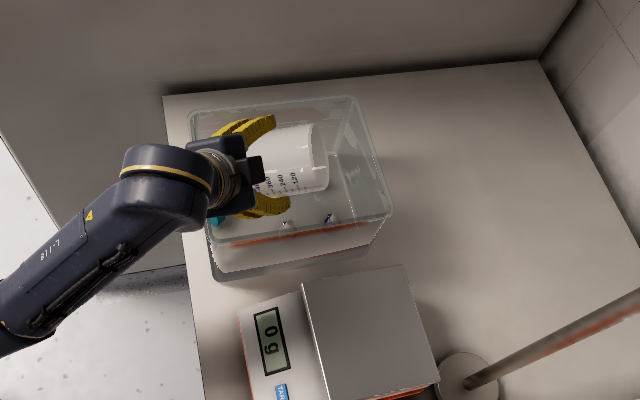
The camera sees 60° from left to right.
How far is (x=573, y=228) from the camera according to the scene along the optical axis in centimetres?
93.7

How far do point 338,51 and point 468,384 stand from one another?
1.944ft

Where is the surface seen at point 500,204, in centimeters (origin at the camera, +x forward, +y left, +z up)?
(93.9, -30.7, -0.8)

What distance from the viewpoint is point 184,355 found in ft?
5.345

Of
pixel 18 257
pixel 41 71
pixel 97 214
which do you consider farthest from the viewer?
pixel 18 257

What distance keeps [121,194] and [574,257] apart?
730 millimetres

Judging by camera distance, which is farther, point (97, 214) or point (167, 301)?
point (167, 301)

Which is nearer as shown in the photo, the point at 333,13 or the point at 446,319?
the point at 446,319

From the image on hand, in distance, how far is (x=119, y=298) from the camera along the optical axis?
1.681m

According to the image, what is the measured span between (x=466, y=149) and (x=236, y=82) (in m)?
0.430

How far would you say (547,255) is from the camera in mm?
904

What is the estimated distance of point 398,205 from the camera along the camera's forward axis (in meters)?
0.909

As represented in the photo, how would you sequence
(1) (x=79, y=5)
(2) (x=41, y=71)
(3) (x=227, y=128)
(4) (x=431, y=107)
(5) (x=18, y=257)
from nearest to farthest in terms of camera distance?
(3) (x=227, y=128)
(1) (x=79, y=5)
(2) (x=41, y=71)
(4) (x=431, y=107)
(5) (x=18, y=257)

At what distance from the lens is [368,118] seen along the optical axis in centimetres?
98.7

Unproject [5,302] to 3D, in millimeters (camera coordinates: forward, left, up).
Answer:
(579, 330, -108)

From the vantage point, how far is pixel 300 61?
0.985m

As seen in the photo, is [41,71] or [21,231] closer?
[41,71]

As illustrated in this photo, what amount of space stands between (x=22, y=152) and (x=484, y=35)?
89.2 cm

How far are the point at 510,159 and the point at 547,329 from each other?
30.8 centimetres

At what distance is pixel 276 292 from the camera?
0.808m

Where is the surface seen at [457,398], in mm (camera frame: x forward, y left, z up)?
(756, -189, -272)

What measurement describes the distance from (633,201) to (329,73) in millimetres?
591

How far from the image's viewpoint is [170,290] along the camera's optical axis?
1715mm
